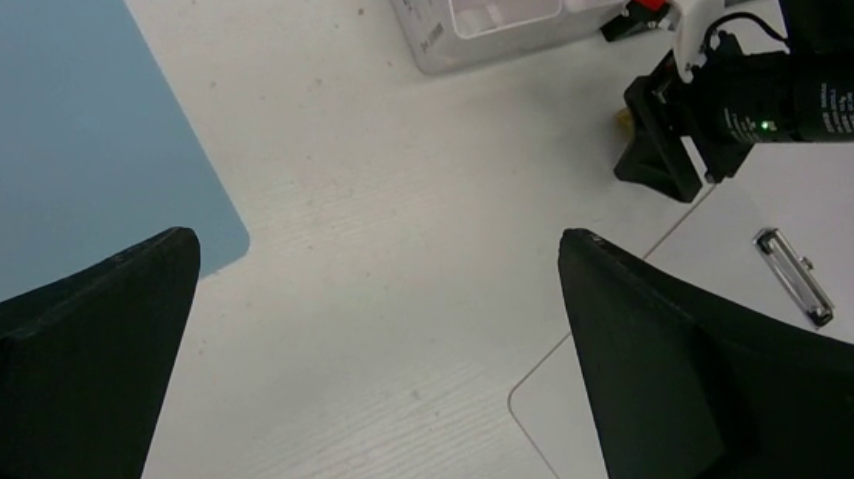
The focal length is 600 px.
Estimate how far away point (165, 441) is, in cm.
35.5
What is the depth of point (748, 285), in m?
0.527
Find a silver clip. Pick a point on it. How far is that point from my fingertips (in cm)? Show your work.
Where the fingertips would meet: at (376, 238), depth: about 14.9 cm
Silver clip: at (791, 268), depth: about 54.7 cm
Ahead = object depth - fingertip depth = 54.7 - 14.9 = 39.8 cm
Right of the fingertips: about 36.5 cm
Down from the fingertips: about 7.2 cm
Distance = sqrt(ahead^2 + right^2 + down^2) = sqrt(39.8^2 + 36.5^2 + 7.2^2) = 54.5 cm
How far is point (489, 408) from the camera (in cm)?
42.4
